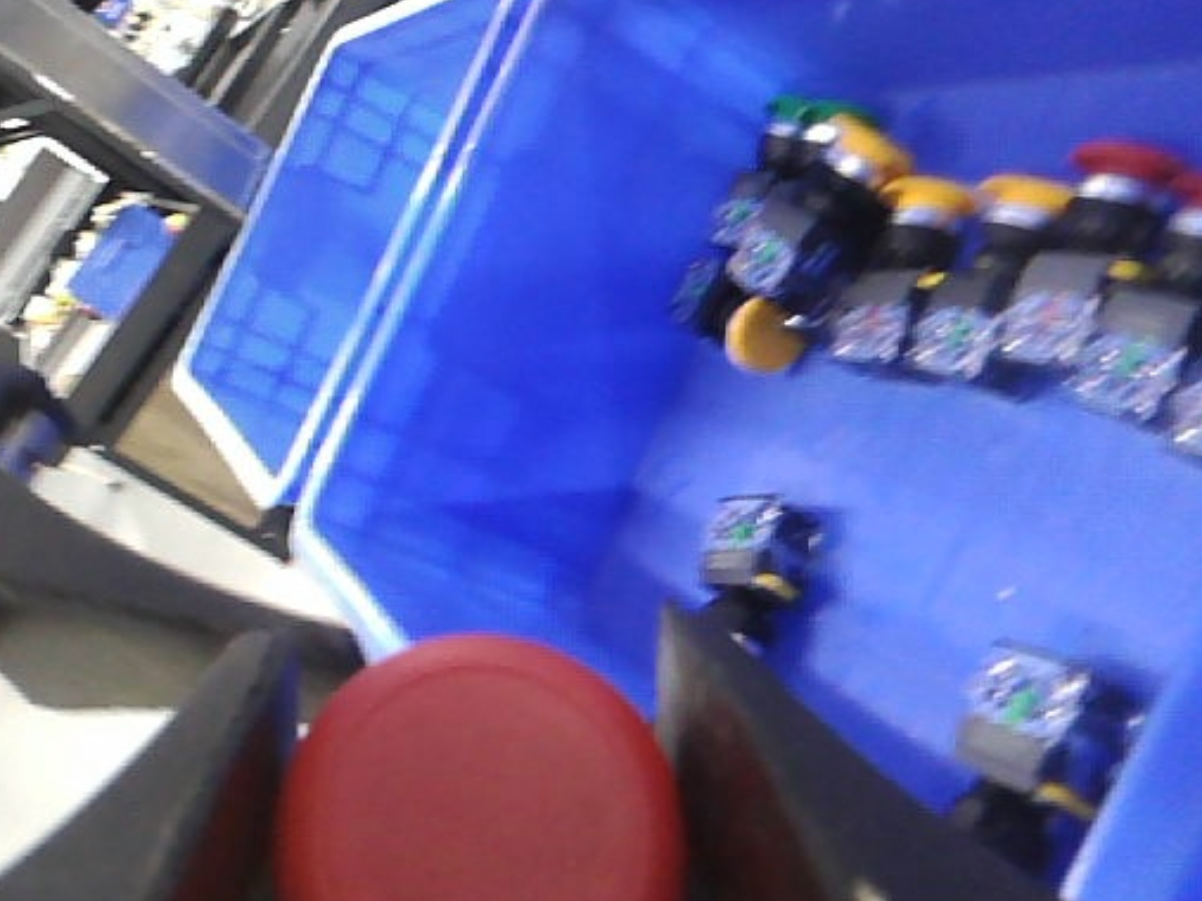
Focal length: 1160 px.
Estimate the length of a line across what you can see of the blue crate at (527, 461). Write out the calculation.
Actual size: about 30.4 cm
Edge pixels: (340, 411), (1082, 411)
Size in the image = 1082 - 340 = 742 px
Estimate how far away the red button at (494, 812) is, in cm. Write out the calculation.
Actual size: about 3.3 cm
Edge pixels: (280, 812), (679, 812)
Size in the image = 679 - 280 = 399 px
Distance from the camera = focal length * actual size / size in the image = 1160 * 3.3 / 399 = 9.6 cm
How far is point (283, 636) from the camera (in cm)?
11.1
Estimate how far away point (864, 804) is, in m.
0.079
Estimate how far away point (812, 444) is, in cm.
51.0
